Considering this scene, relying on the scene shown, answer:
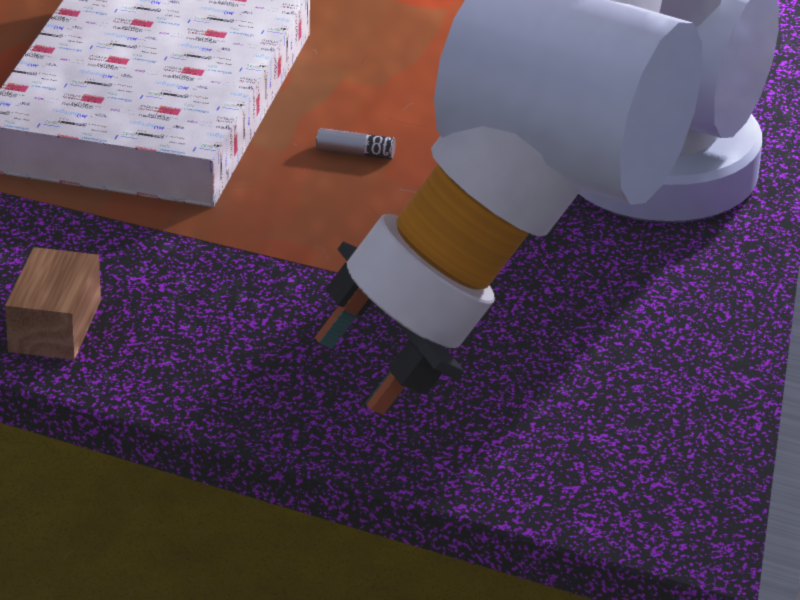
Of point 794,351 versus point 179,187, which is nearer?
point 794,351

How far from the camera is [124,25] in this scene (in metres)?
1.976

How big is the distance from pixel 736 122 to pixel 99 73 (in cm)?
41.6

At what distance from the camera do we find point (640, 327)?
5.785 ft

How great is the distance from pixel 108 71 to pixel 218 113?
9.0 cm

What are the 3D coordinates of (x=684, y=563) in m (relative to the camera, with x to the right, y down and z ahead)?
(0.153, 0.142, 1.583)

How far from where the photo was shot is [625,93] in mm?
1458

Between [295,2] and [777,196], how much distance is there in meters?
0.362

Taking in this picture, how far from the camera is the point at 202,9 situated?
78.60 inches

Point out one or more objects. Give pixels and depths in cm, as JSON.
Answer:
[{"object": "battery", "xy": [355, 143], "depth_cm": 190.5}]

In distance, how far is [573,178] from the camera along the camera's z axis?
4.917 feet

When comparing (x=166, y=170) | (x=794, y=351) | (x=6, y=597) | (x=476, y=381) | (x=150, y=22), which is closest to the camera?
(x=794, y=351)

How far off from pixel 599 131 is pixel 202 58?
1.752 feet

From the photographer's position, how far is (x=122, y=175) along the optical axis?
6.120 feet

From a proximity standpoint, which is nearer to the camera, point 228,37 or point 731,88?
point 731,88

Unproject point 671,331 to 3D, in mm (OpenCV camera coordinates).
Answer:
(162, 19, 1761)

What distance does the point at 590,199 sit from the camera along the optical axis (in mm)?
1868

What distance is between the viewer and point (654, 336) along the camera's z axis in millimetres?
1756
